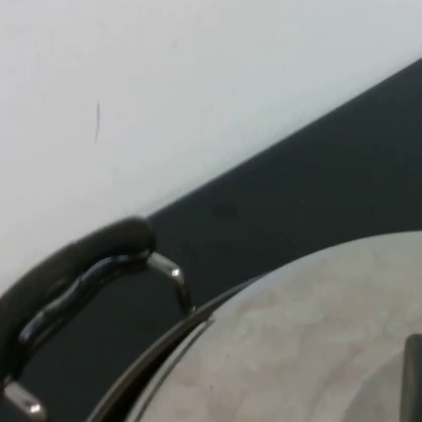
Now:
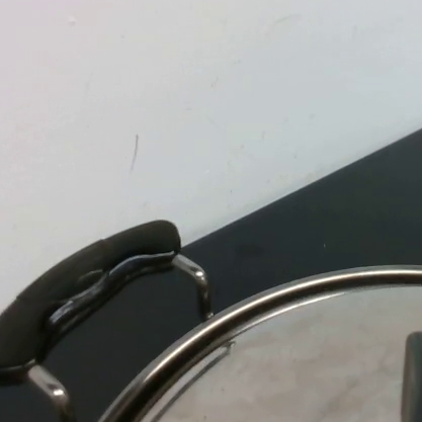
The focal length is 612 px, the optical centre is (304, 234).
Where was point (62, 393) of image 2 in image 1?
[39, 408]
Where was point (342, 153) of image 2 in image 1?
[320, 102]
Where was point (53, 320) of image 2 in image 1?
[24, 336]
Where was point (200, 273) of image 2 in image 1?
[176, 271]
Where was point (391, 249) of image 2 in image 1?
[372, 203]
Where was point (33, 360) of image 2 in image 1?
[9, 377]
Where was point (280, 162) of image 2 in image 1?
[256, 116]
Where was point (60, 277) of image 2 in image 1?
[29, 289]
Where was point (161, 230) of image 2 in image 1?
[133, 227]
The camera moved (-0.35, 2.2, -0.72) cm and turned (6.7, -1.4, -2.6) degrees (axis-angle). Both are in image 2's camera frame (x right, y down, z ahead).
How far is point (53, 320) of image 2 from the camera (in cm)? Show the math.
Match in image 1: (24, 336)
Lens distortion: small
Without the rotation = (24, 336) rotated by (-6.7, 1.4, 2.6) degrees = (29, 397)
Shift in y = 397 - 320 = 77 px
Pixels from centre = 397 - 234 = 163 px
Depth = (focal length × move down - pixels from centre × move ahead) / shift = (612 × 2.2 - 163 × (-0.72)) / 77 = (1346.4 - (-117.36)) / 77 = 1463.76 / 77 = 19.0 cm
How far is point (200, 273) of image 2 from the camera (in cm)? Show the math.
Match in image 1: (176, 271)
Lens distortion: small
Without the rotation = (176, 271) rotated by (-6.7, 1.4, 2.6) degrees = (187, 338)
Shift in y = 338 - 273 = 65 px
Pixels from centre = 338 - 234 = 104 px
Depth = (focal length × move down - pixels from centre × move ahead) / shift = (612 × 2.2 - 104 × (-0.72)) / 65 = (1346.4 - (-74.88)) / 65 = 1421.28 / 65 = 21.9 cm
